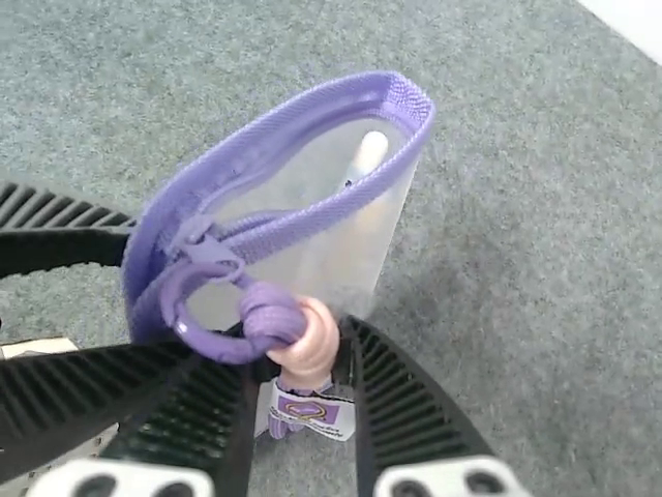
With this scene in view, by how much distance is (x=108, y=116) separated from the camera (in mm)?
369

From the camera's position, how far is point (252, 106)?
1.239 feet

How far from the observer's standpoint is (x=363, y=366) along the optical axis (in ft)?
0.37

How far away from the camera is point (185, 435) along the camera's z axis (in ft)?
0.27

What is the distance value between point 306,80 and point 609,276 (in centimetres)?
28.3

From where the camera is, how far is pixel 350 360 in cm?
11.8

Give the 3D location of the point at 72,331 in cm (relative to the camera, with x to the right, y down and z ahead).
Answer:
(-18.2, 5.6, 31.8)

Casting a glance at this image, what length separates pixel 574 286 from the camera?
34.7cm

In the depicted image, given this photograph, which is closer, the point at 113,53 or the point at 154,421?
the point at 154,421

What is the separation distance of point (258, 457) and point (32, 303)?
187mm

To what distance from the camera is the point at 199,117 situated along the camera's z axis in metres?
0.37

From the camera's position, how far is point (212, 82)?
0.38 meters

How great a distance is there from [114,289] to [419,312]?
21.6 centimetres

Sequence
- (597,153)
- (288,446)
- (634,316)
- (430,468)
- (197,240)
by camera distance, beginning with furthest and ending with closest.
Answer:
(597,153)
(634,316)
(288,446)
(197,240)
(430,468)

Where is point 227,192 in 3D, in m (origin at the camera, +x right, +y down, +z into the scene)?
(-0.033, -0.017, 0.136)

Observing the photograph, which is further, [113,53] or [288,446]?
[113,53]

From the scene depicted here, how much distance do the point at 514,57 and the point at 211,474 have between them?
0.42 metres

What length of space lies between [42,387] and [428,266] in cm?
27.9

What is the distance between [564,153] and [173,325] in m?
0.36

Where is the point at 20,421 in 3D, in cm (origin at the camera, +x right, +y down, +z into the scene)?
(-6.4, 3.4, 9.3)

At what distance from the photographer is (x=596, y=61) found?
16.14 inches

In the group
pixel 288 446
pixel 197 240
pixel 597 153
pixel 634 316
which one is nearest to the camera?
pixel 197 240

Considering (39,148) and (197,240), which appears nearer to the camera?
(197,240)
